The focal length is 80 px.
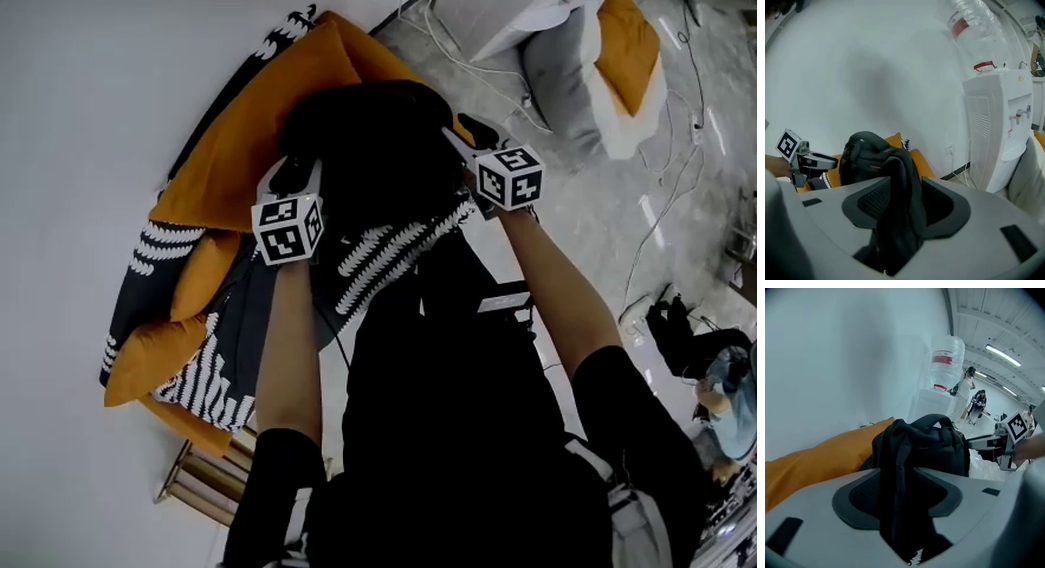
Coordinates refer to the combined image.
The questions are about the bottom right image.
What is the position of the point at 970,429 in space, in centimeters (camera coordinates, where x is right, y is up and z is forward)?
(238.7, -4.6, 261.8)

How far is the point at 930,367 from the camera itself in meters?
0.593

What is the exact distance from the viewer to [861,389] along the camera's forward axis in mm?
299

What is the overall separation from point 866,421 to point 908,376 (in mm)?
450

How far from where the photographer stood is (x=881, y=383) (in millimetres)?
378

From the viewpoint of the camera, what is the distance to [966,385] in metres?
1.609

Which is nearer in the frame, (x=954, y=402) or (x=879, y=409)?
(x=879, y=409)

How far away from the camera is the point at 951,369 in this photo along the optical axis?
0.520 m

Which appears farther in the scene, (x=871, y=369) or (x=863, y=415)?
(x=863, y=415)

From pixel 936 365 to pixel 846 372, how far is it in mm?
644

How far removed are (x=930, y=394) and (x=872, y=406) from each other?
47.8cm

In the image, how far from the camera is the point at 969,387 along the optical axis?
1.603m

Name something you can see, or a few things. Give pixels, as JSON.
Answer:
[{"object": "black shoulder strap", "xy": [901, 507]}]

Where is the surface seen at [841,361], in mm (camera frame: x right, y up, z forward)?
(-197, 217, 179)

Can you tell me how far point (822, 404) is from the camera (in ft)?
0.610

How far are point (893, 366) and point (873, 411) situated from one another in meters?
0.276

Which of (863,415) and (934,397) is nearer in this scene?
(863,415)

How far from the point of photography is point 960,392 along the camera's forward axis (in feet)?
5.689
